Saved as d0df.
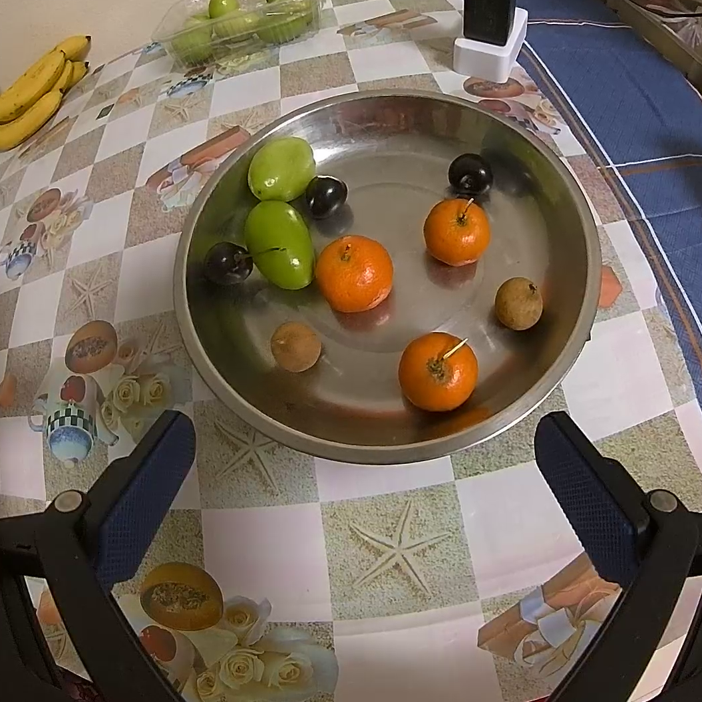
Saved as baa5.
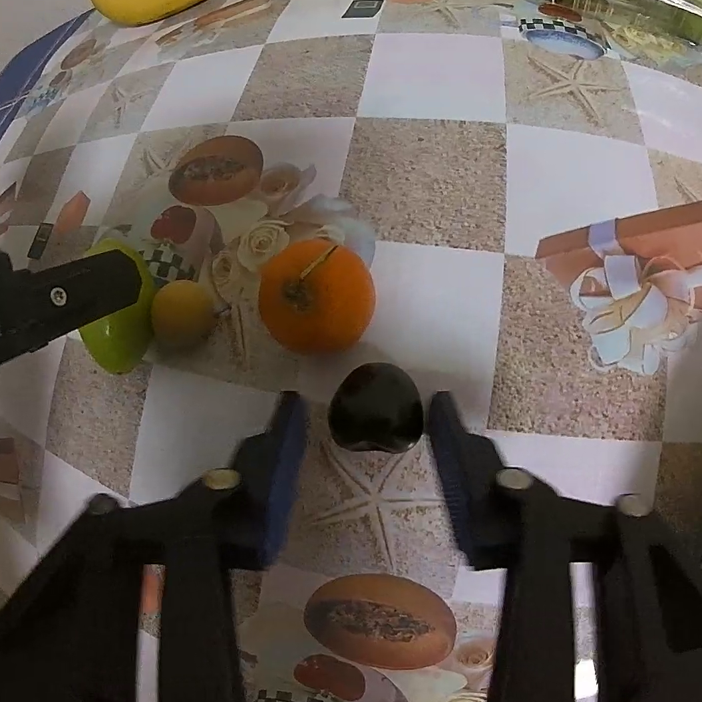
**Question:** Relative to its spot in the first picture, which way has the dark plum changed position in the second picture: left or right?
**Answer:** Right

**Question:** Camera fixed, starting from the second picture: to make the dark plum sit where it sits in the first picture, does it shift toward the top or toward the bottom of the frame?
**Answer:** Toward the top

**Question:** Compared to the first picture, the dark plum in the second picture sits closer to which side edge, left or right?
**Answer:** Right

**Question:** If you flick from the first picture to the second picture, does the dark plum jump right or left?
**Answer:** Right

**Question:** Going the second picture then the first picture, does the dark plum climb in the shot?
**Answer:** Yes

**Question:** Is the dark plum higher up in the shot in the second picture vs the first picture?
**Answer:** No

